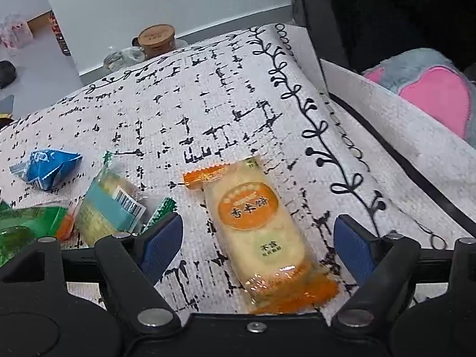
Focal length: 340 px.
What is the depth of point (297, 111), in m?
0.230
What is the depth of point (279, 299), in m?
0.147
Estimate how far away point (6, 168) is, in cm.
27.9
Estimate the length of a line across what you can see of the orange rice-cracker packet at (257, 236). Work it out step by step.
Actual span: about 3.8 cm
Edges: (226, 253), (291, 218)
Apparent span = sqrt((291 - 226)^2 + (253 - 218)^2) = 74 px
